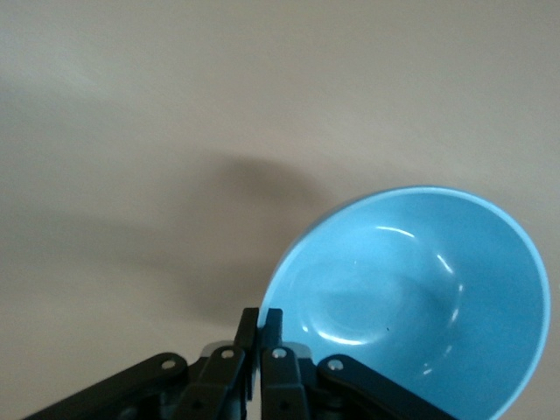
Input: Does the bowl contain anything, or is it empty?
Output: The bowl appears to be empty.
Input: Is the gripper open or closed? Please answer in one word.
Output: Closed
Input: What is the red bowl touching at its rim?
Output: The bowl is light blue rather than red, and its rim is touching the black gripper.
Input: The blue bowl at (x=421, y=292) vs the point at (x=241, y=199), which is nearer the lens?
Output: the blue bowl at (x=421, y=292)
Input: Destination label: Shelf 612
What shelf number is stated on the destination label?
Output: Shelf 612
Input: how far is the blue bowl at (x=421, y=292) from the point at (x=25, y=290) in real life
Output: 26.5 centimetres
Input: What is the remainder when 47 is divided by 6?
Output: The remainder is 5
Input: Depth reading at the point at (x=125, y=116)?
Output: 22.5 centimetres
